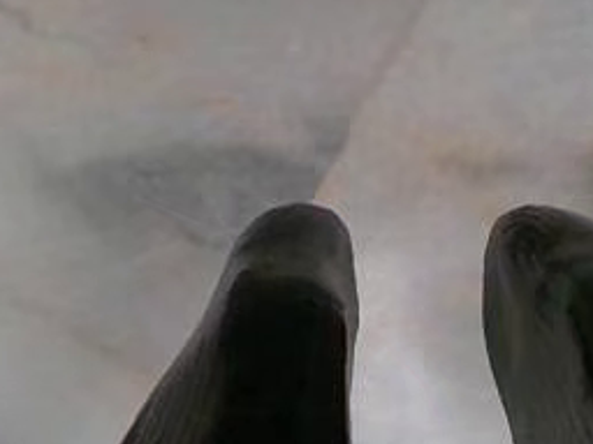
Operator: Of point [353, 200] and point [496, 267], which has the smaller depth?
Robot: In the comparison between point [353, 200] and point [496, 267], the closer to the camera is point [496, 267].
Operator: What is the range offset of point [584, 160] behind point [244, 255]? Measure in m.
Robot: The range offset of point [584, 160] beyond point [244, 255] is 0.596 meters.
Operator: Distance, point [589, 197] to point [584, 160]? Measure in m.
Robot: Taking depth into account, point [589, 197] and point [584, 160] are 0.027 meters apart.
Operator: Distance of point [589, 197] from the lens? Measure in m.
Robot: Relative to the camera, point [589, 197] sits at a depth of 0.675 meters.
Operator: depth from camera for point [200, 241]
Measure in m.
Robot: Along the camera's viewing axis, point [200, 241] is 0.670 meters out.
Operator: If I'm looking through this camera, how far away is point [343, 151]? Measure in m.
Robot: Seen from the camera, point [343, 151] lies at a depth of 0.678 meters.
